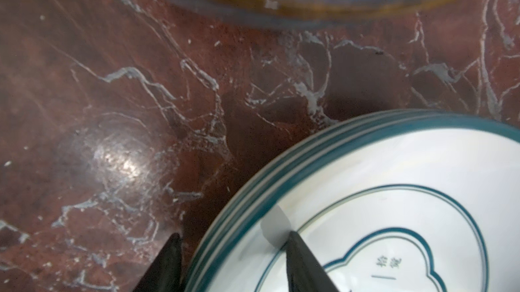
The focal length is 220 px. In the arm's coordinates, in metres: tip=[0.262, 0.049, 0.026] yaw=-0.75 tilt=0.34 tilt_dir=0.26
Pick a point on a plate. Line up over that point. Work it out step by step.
Plate: at (411, 195)
Going straight down, the gripper lands at: (231, 244)
Gap right in the image ≈ 0.079 m
Gap up in the image ≈ 0.016 m
Image right, in the arm's axes = (cos(yaw), sin(yaw)) = (cos(-0.75), sin(-0.75)) = (0.732, -0.682)
Image up, in the arm's axes = (-sin(yaw), cos(yaw)) = (0.682, 0.732)
Move = gap right × image right + gap up × image up = 0.079 × (0.732, -0.682) + 0.016 × (0.682, 0.732) = (0.069, -0.042) m
New position = tip + move = (0.262, 0.049) + (0.069, -0.042) = (0.331, 0.007) m
Length of the move = √(0.069² + (-0.042)²) = 0.081 m
Lined up to begin with (within 0.02 m)? 0.081 ≥ 0.02, so no
